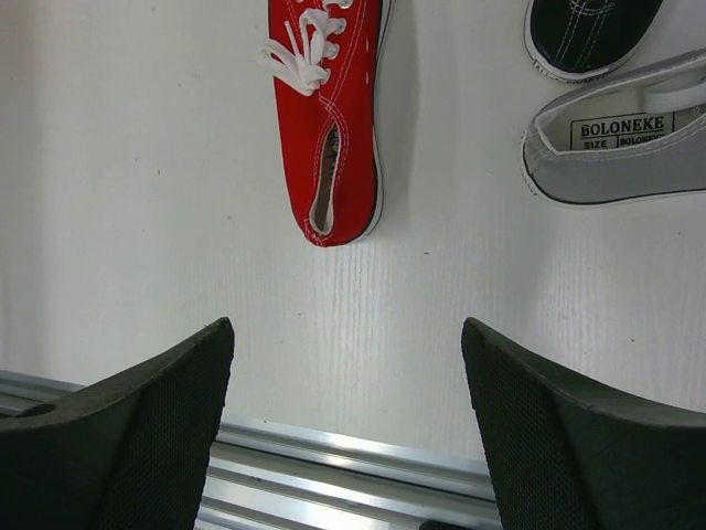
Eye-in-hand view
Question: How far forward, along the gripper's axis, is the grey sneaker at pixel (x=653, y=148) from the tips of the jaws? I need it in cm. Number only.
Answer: 8.7

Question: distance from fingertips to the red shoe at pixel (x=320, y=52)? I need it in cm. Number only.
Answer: 18.0

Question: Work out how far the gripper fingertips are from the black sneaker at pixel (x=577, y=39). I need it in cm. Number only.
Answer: 17.8

